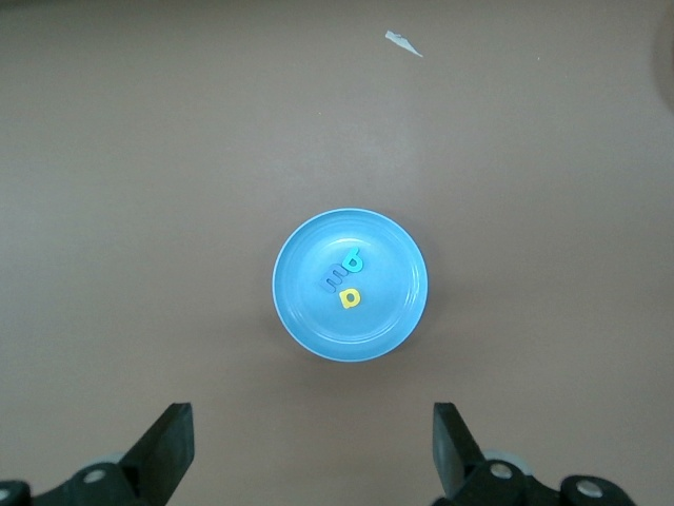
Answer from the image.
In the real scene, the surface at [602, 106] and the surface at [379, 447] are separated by 54 cm, point to point.
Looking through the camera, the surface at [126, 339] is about 56 cm away.
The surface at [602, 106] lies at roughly 52 cm from the camera.
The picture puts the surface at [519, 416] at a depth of 56 cm.
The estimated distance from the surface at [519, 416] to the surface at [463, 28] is 52 cm.
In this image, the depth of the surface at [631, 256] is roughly 53 cm.
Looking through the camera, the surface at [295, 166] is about 53 cm away.
